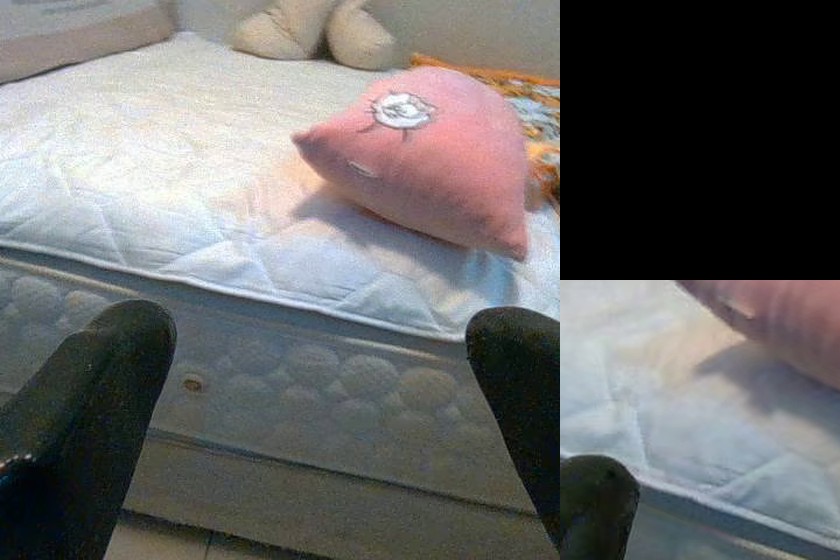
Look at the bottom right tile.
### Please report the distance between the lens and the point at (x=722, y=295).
0.43 meters

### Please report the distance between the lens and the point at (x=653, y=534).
0.50 meters

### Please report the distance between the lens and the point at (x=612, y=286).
0.71 meters

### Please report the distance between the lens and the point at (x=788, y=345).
0.40 meters

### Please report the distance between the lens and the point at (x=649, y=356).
0.56 meters

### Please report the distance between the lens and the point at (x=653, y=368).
0.54 meters

